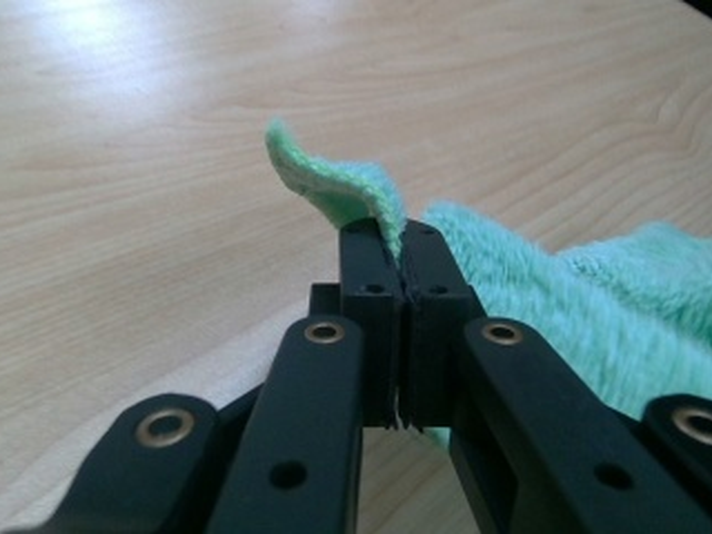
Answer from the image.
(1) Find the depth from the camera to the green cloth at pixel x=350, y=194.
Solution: 11 cm
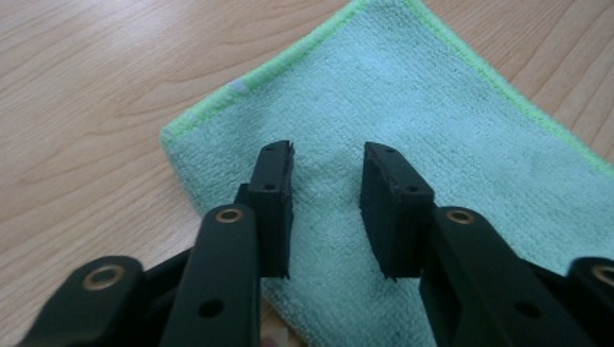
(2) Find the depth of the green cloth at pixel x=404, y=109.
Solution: 12 cm
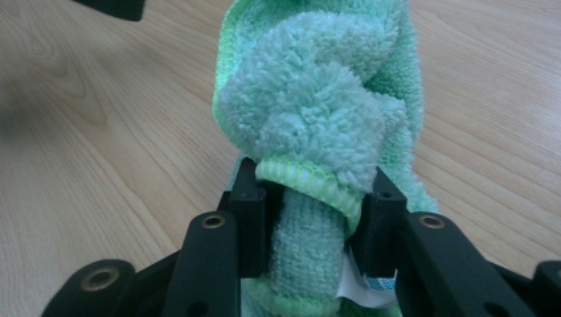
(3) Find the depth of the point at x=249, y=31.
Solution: 9 cm
